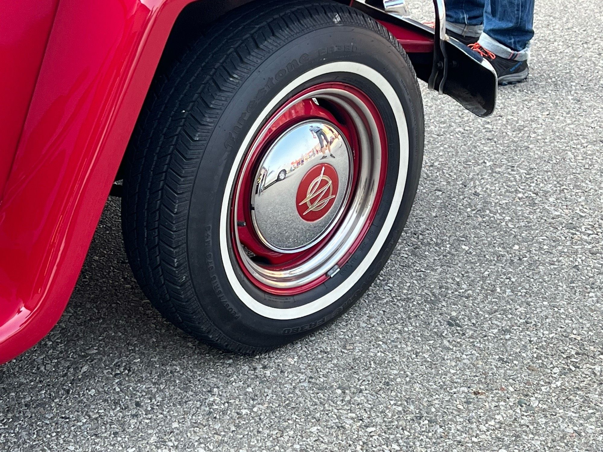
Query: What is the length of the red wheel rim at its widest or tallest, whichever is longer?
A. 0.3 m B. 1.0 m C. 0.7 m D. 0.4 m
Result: D
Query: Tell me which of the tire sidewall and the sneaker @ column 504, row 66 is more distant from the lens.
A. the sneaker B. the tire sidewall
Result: A
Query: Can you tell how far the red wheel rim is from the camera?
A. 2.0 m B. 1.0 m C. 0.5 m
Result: A
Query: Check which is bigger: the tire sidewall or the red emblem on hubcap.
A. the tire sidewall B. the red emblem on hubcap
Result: A
